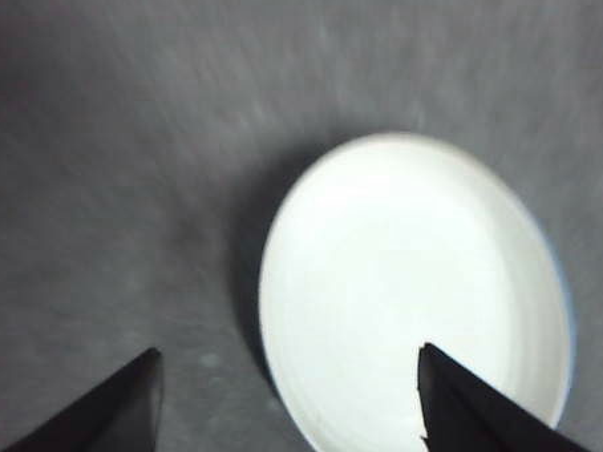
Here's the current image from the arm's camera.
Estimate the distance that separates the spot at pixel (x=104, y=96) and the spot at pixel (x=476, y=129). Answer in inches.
9.8 inches
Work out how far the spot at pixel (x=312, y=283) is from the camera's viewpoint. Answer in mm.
346 millimeters
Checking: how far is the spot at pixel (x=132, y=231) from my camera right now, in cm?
32.6 centimeters
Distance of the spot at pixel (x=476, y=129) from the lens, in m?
0.423 meters
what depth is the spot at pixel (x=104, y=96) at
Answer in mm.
340 millimeters
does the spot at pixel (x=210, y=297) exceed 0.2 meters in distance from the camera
yes
